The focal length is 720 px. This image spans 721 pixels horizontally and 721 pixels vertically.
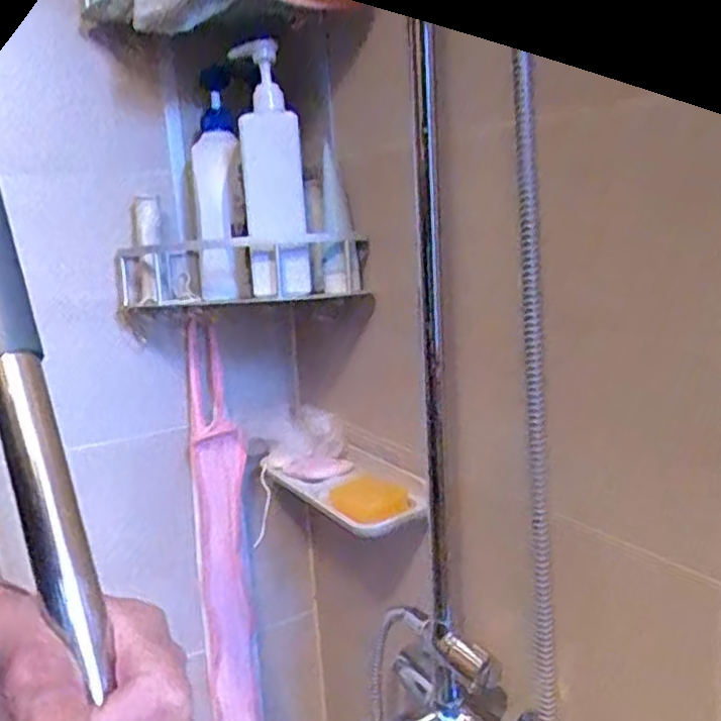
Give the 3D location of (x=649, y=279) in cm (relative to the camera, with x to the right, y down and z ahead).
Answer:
(20.8, -5.9, 51.7)

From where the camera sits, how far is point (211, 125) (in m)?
0.78

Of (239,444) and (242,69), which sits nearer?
(242,69)

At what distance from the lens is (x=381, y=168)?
2.162 ft

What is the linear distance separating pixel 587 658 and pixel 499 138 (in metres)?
0.41

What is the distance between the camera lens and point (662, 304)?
1.849 feet

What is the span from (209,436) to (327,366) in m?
0.16

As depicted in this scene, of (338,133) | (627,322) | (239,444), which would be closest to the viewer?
(627,322)

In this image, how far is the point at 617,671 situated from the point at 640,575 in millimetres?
84

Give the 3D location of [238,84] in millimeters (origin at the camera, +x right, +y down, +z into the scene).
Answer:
(-127, -288, 749)

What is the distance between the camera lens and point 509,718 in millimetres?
669

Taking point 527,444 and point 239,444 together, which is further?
point 239,444

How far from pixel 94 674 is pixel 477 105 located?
51.1 centimetres

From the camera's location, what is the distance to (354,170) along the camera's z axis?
0.72 meters

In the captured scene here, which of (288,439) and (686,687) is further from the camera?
(288,439)

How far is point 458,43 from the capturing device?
66.1 cm

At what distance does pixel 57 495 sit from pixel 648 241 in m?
0.36

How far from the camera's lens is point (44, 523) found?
276mm

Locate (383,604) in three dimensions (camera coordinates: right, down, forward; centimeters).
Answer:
(2.9, 31.3, 92.1)

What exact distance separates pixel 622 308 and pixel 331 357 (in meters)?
0.35

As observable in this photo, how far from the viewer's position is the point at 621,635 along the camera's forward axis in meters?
0.52

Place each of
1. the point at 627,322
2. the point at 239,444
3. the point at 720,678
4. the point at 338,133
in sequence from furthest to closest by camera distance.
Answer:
the point at 239,444
the point at 338,133
the point at 627,322
the point at 720,678

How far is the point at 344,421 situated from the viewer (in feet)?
2.73
